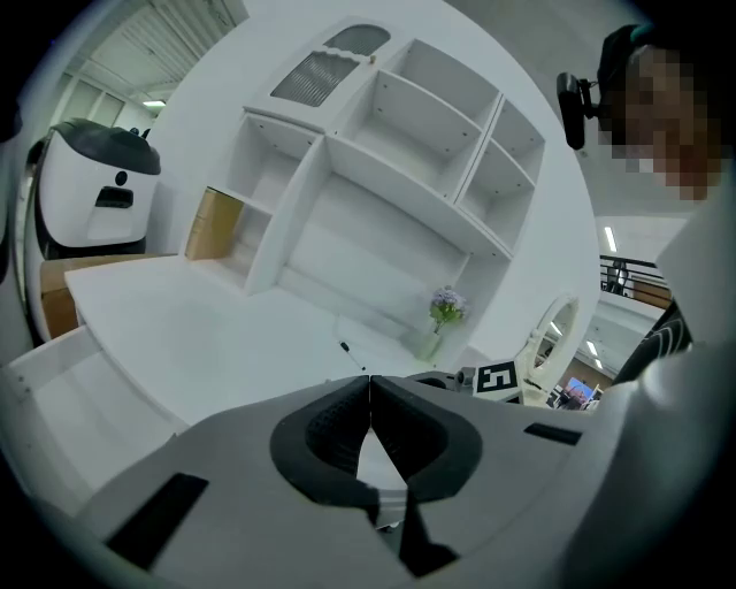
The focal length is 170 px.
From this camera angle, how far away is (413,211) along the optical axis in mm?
619

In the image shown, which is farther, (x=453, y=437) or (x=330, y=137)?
(x=330, y=137)

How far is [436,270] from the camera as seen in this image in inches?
29.10

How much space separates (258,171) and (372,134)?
0.489m

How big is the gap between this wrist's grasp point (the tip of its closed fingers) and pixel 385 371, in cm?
42.3

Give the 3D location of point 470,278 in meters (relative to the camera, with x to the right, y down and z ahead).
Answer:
(0.433, -0.060, 0.668)

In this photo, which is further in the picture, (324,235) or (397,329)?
(397,329)

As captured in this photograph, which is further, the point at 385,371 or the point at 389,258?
the point at 389,258

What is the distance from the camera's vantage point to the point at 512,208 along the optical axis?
1.789ft

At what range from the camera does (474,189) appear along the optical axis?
65.9 centimetres

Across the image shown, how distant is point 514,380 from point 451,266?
65.7 cm

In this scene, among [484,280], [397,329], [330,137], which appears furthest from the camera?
[397,329]

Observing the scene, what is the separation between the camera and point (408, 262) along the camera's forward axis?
28.32 inches

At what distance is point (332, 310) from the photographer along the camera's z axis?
720mm

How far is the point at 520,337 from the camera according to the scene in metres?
0.901

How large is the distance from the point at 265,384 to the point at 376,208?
0.674 metres

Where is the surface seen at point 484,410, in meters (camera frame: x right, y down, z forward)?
(0.050, 0.050, 0.058)

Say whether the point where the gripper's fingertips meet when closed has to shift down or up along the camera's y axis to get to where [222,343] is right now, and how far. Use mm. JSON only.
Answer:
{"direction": "down", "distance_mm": 40}

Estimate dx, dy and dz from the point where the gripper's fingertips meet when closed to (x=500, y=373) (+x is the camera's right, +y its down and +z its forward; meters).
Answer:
(0.167, 0.052, 0.075)

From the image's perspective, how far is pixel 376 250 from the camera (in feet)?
2.282

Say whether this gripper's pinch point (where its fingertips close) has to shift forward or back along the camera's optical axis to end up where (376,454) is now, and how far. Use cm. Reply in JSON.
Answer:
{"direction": "forward", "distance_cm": 11.2}

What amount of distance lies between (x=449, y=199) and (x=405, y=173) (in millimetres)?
150

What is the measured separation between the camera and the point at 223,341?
26.7cm

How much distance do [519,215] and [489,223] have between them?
0.515 ft

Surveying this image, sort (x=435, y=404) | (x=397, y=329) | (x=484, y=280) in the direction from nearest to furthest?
(x=435, y=404)
(x=484, y=280)
(x=397, y=329)

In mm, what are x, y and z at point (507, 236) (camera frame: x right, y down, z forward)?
(525, -214, 534)

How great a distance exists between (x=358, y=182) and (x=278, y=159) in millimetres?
351
